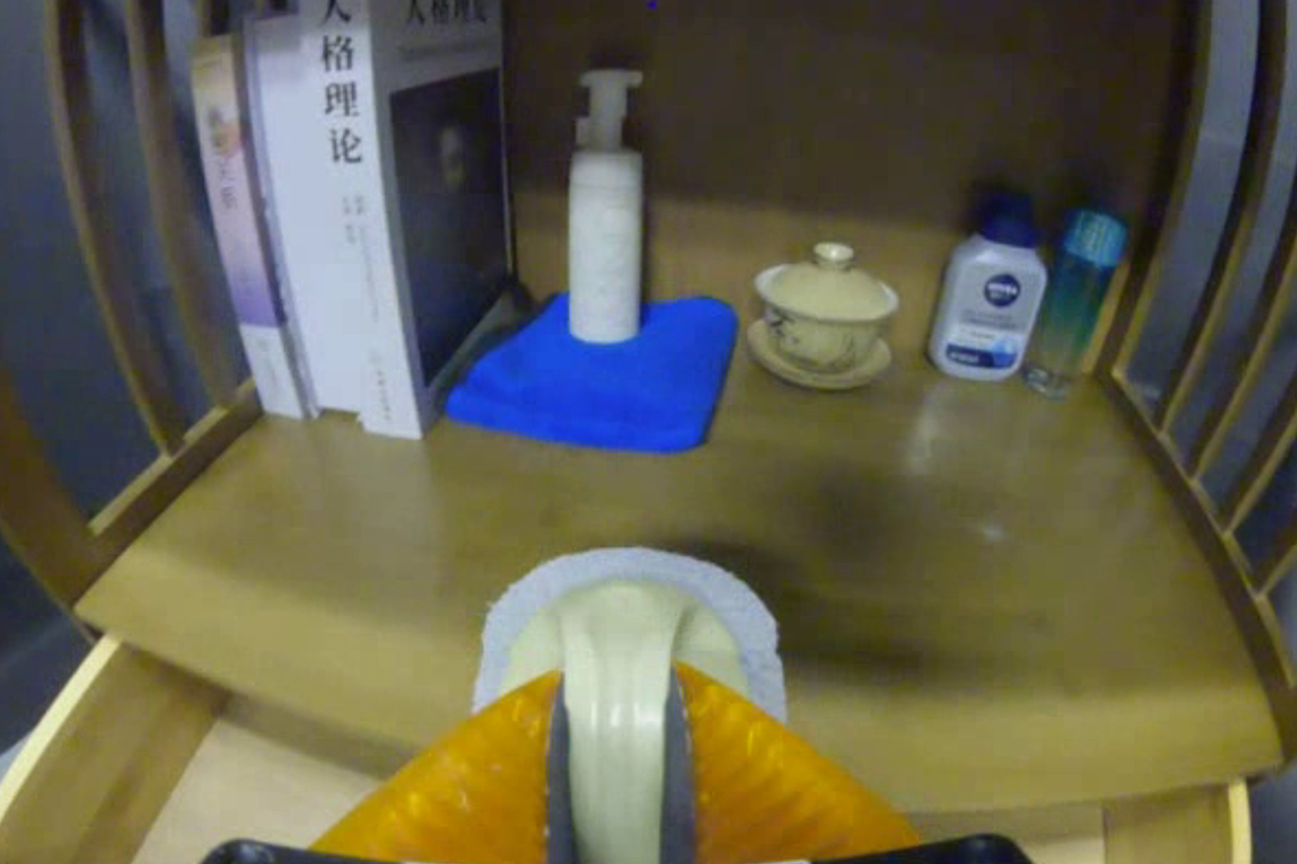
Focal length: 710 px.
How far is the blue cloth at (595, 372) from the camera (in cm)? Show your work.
Real size: about 13.4 cm
Edge pixels: (469, 371), (724, 375)
Size in pixels = sqrt((724 - 469)^2 + (375 - 371)^2) = 255 px
Depth = focal length * real size / size in pixels = 710 * 13.4 / 255 = 37.3 cm
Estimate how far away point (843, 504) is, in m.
0.312
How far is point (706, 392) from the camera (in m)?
0.362
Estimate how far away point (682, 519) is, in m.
0.305
